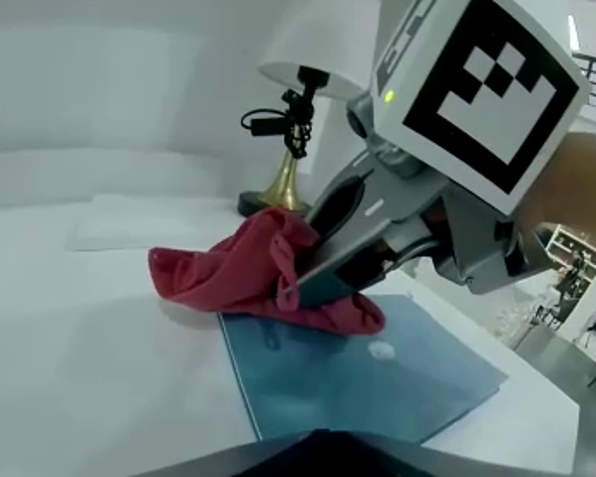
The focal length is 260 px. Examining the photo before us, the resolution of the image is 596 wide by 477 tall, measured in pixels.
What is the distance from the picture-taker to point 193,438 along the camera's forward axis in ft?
0.293

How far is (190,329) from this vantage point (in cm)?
15.8

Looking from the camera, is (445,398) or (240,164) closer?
(445,398)

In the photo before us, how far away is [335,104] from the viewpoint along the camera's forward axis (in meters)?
0.520

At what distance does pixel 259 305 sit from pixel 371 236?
89mm

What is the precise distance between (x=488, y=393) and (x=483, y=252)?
0.140 m

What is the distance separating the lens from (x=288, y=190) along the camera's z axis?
1.356 ft

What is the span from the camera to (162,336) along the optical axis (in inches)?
5.77

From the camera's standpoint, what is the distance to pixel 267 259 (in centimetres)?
15.2

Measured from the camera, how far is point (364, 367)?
0.148 meters

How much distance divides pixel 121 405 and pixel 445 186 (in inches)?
6.67

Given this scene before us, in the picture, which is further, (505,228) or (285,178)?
(285,178)

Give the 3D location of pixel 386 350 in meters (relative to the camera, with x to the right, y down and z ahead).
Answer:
(0.065, 0.081, 0.171)

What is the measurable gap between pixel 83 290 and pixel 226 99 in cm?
39.8

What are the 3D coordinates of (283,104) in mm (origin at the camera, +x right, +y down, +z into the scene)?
(-31, -263, 508)

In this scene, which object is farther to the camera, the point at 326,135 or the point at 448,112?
the point at 326,135

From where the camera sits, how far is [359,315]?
17.1cm

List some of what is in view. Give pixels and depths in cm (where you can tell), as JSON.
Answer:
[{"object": "marker cube", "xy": [486, 88], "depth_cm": 6.8}, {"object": "lamp", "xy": [322, 19]}, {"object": "notebook", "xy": [366, 371], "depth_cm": 14.6}]
